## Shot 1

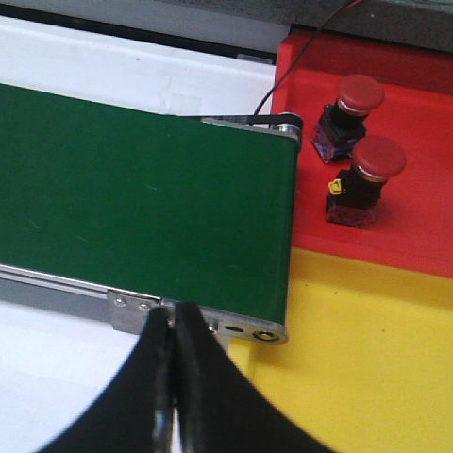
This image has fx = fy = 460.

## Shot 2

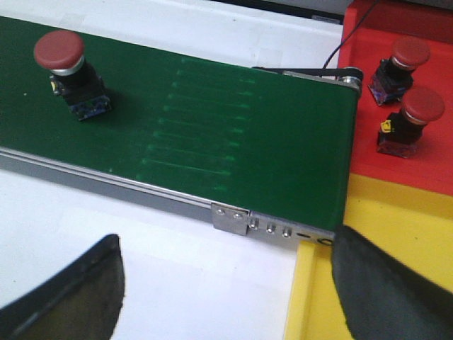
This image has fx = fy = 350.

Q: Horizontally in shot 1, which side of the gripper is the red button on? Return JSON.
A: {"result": "right"}
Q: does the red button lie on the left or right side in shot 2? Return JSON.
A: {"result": "left"}
